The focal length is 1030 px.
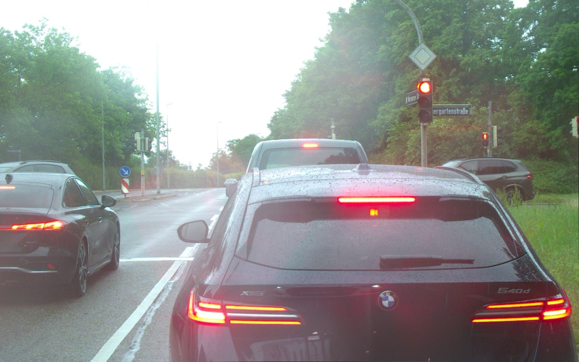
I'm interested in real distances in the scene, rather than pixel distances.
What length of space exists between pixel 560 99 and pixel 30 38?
1769 inches

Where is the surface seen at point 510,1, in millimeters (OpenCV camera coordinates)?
(12971, -10171, 60166)

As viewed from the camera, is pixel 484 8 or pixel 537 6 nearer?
pixel 537 6

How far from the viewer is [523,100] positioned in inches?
2090

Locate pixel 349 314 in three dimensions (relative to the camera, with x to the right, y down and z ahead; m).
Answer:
(0.25, 0.55, 4.18)

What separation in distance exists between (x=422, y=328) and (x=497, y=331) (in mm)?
300

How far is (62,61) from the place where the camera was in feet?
262

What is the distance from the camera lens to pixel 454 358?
4142 millimetres

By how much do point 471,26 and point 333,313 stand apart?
203 ft

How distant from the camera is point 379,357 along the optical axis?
4.13 meters

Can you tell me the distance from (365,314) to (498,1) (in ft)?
188

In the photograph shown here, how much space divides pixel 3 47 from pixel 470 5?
33.3 metres

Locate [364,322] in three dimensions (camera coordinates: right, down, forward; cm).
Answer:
(31, 58, 418)

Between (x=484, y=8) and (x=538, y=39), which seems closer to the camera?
(x=538, y=39)

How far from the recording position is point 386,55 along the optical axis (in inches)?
2529

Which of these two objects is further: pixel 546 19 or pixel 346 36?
pixel 346 36

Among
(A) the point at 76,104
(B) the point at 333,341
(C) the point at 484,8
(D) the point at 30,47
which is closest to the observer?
(B) the point at 333,341

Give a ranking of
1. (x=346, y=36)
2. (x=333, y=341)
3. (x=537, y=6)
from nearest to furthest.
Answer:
(x=333, y=341)
(x=537, y=6)
(x=346, y=36)

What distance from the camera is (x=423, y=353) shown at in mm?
4156

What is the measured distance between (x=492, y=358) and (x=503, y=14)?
57.1m

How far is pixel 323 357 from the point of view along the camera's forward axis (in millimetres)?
4155

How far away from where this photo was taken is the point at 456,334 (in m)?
4.16

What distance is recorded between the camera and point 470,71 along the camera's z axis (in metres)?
57.9
